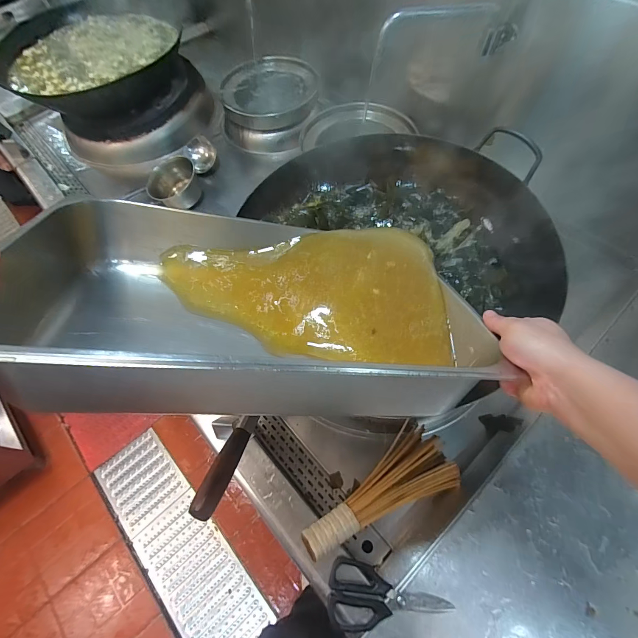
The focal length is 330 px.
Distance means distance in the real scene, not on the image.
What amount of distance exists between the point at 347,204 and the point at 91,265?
50.0 centimetres

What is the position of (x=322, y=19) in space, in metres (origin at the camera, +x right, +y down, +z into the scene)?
(0.007, -1.008, 1.146)

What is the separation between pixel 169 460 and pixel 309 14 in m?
1.764

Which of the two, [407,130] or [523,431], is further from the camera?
[407,130]

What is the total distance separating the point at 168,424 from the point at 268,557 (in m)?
0.702

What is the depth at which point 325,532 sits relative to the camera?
50.9 centimetres

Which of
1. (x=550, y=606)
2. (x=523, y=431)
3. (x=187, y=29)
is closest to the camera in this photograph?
(x=550, y=606)

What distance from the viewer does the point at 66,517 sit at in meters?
1.231

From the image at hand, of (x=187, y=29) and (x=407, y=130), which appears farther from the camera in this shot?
(x=187, y=29)

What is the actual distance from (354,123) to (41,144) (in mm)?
1138

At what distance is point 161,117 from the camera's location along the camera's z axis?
106.9 cm

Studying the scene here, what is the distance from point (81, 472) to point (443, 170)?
173.5 cm

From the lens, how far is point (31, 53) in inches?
39.61

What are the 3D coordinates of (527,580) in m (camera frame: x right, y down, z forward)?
(0.327, 0.416, 0.519)

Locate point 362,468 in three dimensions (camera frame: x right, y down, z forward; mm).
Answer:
(85, 301, 642)

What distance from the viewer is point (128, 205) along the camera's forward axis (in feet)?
1.415

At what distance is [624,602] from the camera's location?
50.7 centimetres

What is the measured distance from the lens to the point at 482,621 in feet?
1.620

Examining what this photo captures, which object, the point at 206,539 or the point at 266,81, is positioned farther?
the point at 206,539

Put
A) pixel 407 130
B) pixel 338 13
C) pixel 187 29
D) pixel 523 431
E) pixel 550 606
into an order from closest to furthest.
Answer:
pixel 550 606 < pixel 523 431 < pixel 407 130 < pixel 338 13 < pixel 187 29

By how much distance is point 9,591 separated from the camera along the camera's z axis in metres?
1.082

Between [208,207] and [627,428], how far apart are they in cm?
106.2

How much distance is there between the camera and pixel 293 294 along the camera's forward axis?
0.464 meters
